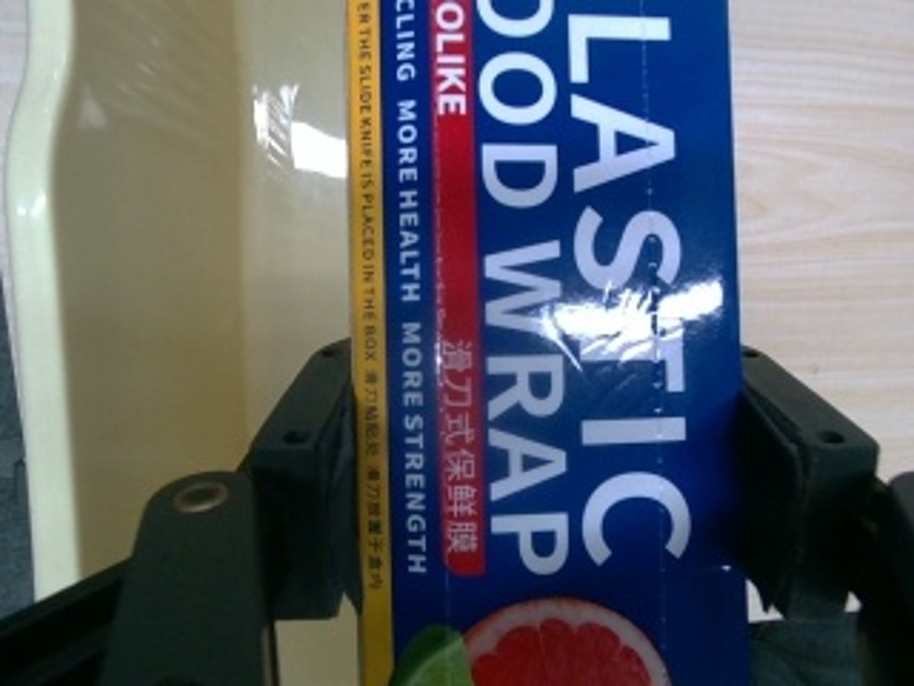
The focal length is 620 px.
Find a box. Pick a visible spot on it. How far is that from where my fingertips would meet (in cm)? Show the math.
Where the fingertips would meet: pixel (524, 384), depth ≈ 11.4 cm
Box: pixel (544, 207), depth ≈ 8.5 cm
Ahead = object depth - fingertip depth = 8.5 - 11.4 = -2.9 cm
Right of the fingertips ≈ 0.0 cm
Down from the fingertips ≈ -2.6 cm
Total distance = √(ahead² + right² + down²) = √((-2.9)² + 0.0² + (-2.6)²) = 3.9 cm
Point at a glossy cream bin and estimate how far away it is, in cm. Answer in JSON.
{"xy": [175, 178], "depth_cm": 21.0}
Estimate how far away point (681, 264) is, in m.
0.086
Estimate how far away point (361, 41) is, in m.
0.084
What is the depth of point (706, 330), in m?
0.086
